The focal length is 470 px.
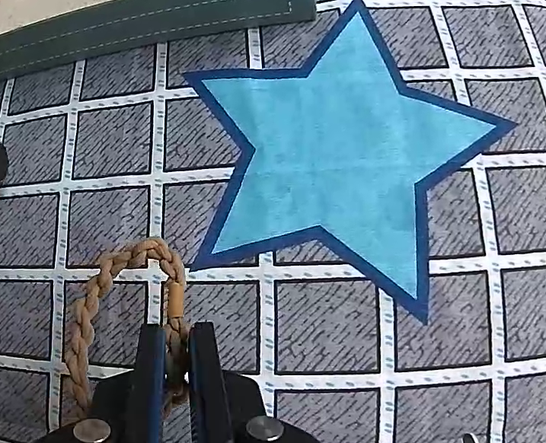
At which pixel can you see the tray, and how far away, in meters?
(109, 37), 0.194 meters

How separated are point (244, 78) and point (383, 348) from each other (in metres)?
0.122

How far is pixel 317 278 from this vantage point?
170mm

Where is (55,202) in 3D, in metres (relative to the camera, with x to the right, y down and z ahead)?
(-0.095, -0.009, 0.189)

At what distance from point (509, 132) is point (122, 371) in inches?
7.20

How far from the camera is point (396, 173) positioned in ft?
0.579

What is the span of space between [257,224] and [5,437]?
14.3 cm

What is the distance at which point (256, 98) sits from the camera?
191 millimetres

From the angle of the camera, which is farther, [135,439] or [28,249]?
[28,249]

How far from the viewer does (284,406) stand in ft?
0.521

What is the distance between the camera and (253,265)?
173 mm

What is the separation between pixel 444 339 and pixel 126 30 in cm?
18.2

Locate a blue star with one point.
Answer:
[337,151]

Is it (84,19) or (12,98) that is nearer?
(84,19)

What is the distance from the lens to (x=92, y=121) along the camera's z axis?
198 mm

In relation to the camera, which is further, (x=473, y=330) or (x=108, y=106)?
(x=108, y=106)

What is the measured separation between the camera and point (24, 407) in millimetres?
166

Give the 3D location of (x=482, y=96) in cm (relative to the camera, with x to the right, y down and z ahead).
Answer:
(9.1, -5.1, 18.0)

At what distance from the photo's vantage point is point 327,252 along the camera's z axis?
172 millimetres

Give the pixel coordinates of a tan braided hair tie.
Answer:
(109, 304)
